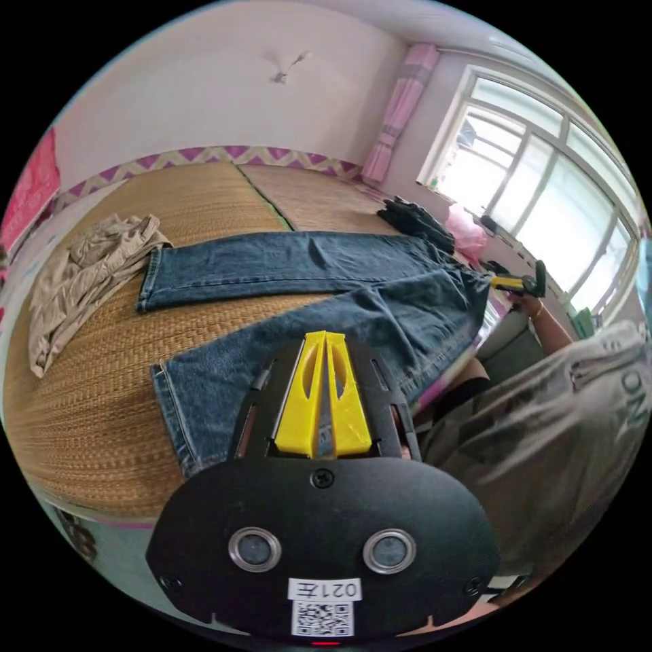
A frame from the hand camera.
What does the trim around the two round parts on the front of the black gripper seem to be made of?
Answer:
The trim around the two round parts seems to be made of shiny metal.
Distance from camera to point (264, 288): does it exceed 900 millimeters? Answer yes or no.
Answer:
No.
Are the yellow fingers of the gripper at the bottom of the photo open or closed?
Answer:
The yellow fingers look closed or nearly closed, with their tips together.
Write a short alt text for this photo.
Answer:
Fisheye view from a black and yellow gripper facing a pair of jeans laid out on a woven mat in a bright room with a large window.
